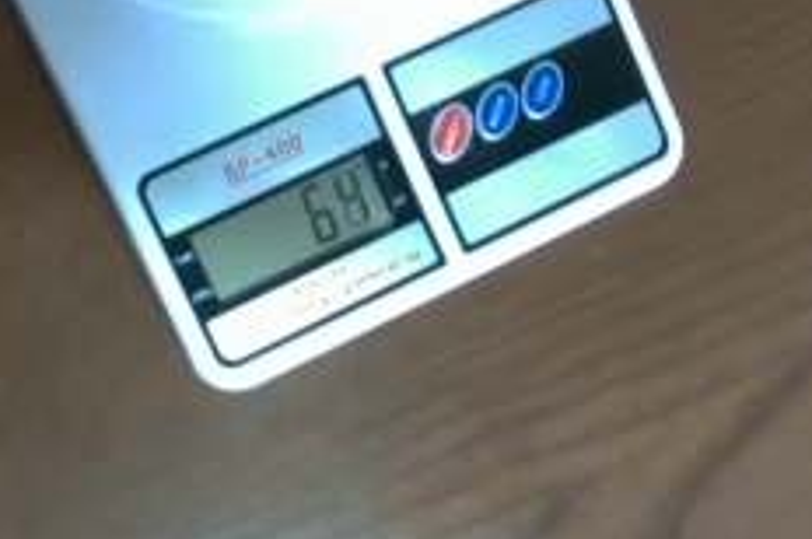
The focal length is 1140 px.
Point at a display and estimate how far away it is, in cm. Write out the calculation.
Position in the image: (323, 211)
Edges: (206, 268), (378, 189)
Size in pixels = sqrt((378 - 206)^2 + (268 - 189)^2) = 189 px
True size ≈ 5.1 cm
Depth = focal length * true size / size in pixels = 1140 * 5.1 / 189 = 30.8 cm
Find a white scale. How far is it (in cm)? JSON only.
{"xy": [362, 85], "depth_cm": 30.4}
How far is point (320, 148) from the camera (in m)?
0.302
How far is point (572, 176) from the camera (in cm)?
31.4
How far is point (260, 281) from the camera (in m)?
0.301
